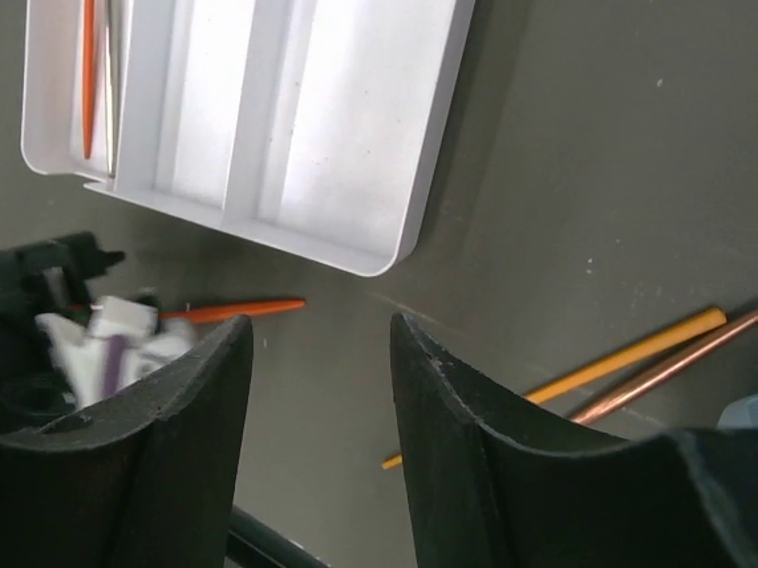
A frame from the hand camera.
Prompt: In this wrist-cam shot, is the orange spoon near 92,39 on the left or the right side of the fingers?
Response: Left

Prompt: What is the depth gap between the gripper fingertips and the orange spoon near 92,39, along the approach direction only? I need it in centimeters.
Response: About 24.7 cm

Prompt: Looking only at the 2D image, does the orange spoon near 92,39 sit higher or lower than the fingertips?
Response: Higher

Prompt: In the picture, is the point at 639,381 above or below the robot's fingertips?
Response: Below

